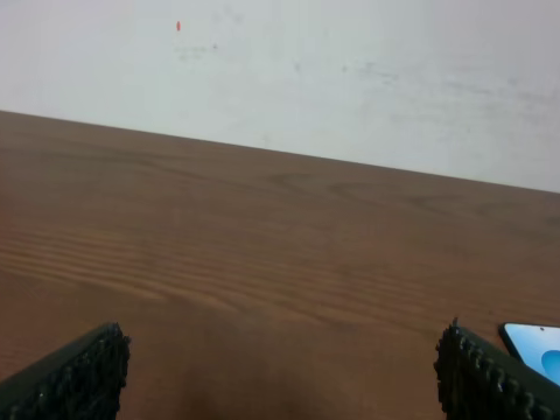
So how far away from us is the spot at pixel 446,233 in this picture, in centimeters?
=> 46.0 centimetres
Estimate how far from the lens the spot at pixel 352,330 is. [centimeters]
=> 31.3 centimetres
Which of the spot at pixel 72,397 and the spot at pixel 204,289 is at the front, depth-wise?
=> the spot at pixel 72,397
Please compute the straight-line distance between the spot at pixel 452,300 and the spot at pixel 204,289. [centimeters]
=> 23.3 centimetres
